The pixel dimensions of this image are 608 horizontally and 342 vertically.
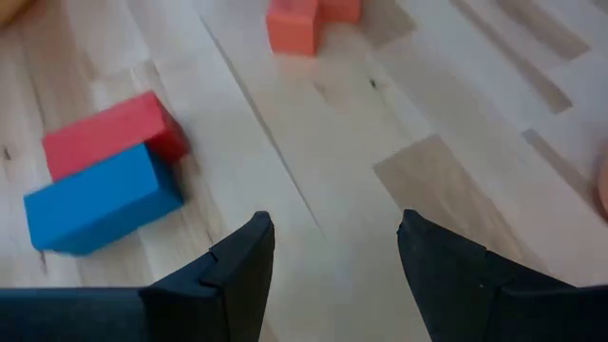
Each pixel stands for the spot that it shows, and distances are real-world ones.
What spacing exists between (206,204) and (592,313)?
0.527 feet

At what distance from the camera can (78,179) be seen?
0.483 feet

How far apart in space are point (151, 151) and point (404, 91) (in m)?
0.153

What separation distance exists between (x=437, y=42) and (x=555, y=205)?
0.126 m

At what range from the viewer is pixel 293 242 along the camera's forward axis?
162 millimetres

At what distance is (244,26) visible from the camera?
0.221 metres

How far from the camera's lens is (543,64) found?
0.201m

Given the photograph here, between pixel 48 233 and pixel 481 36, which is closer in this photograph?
pixel 48 233

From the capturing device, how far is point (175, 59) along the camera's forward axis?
212 mm

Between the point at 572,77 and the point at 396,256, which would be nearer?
the point at 396,256

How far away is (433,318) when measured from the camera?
8.2cm

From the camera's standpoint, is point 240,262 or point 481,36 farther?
point 481,36

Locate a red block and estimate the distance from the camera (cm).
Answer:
[108, 133], 15.7 cm

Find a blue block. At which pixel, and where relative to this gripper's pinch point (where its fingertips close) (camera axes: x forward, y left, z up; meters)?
(100, 205), offset (0.033, 0.106, 0.004)

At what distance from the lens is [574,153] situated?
0.578 feet

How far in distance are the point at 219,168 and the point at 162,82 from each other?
0.078 m

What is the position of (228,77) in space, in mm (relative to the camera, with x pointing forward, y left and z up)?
(204, 52, 64)

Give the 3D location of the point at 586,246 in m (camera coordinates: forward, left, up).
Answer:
(0.156, -0.144, -0.037)

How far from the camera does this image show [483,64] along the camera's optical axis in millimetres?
202
